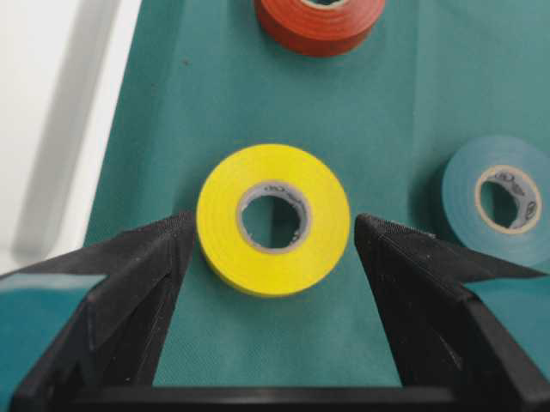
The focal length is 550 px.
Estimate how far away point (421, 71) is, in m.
0.315
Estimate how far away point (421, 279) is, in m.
0.113
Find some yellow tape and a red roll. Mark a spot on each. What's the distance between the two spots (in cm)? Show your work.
Yellow tape: pixel (281, 171), depth ~ 26.7 cm
Red roll: pixel (312, 29), depth ~ 29.1 cm
Gap across the image ~ 7.9 cm
Depth gap = 29.1 - 26.7 = 2.4 cm
Distance = sqrt(gap across the image**2 + depth gap**2) = sqrt(7.9**2 + 2.4**2) = 8.3 cm
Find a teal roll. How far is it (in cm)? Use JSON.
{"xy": [503, 160], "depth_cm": 28.5}
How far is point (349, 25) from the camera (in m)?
0.294
